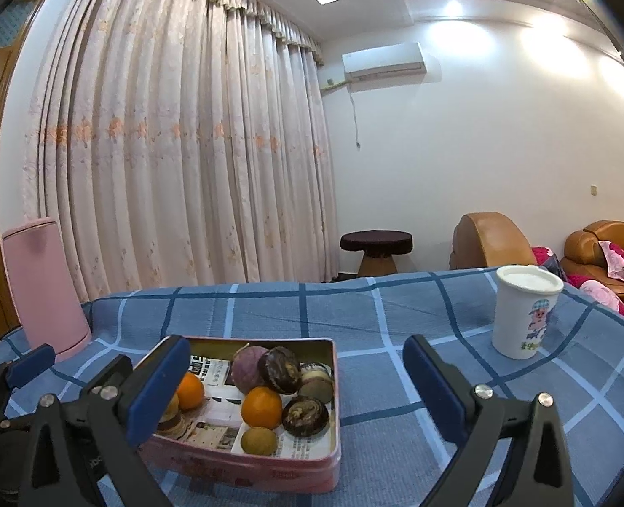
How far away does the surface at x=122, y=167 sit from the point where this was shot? ~828 mm
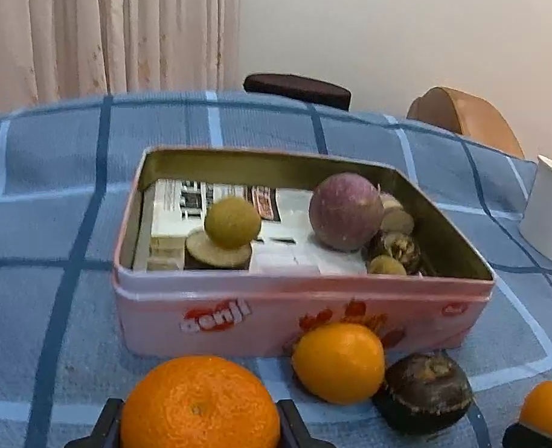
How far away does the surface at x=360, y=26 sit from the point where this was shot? ~2201 mm
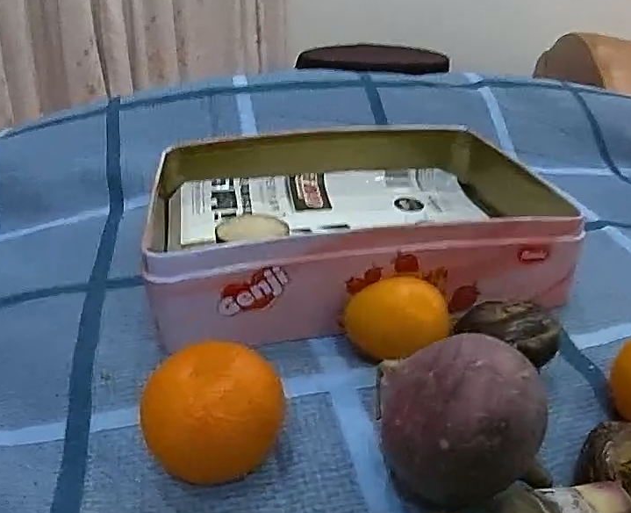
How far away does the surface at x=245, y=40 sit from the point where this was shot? ~2196 mm
